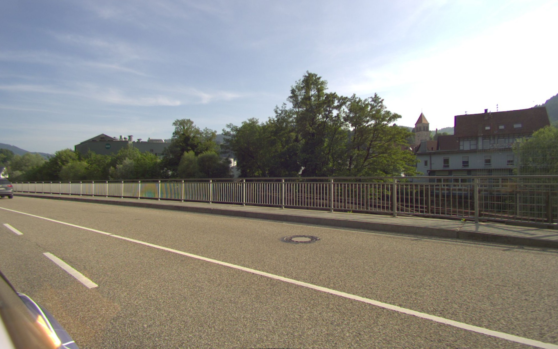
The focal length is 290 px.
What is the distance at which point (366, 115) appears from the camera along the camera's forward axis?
38981mm

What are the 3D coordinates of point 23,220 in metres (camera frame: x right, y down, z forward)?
(-9.61, 1.73, 11.11)

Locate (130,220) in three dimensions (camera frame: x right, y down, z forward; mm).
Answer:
(-5304, 1671, 10701)

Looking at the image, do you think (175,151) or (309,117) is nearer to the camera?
(309,117)

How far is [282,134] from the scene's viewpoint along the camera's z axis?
44896 millimetres

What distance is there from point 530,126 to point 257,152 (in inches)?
1976

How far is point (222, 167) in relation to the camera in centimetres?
4934

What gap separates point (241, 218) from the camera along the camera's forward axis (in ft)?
34.7

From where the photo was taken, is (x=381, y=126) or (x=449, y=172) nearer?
(x=381, y=126)

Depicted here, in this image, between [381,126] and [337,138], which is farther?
[337,138]

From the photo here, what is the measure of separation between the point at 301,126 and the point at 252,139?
25.0ft

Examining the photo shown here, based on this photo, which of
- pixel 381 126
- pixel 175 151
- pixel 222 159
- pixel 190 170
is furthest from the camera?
pixel 175 151

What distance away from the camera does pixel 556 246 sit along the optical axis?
5.53 meters

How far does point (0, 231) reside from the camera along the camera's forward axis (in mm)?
8700

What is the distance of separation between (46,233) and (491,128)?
68.1 meters

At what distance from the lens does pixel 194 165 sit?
174ft

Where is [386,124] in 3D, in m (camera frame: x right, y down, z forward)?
(14.97, -6.36, 38.71)

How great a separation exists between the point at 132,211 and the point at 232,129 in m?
32.3

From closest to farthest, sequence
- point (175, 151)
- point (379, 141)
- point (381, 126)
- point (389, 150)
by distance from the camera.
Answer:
point (389, 150) < point (381, 126) < point (379, 141) < point (175, 151)

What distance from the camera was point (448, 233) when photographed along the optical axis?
21.8 ft

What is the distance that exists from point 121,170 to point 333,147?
149ft

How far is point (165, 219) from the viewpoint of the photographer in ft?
35.4

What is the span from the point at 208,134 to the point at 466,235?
5818 cm
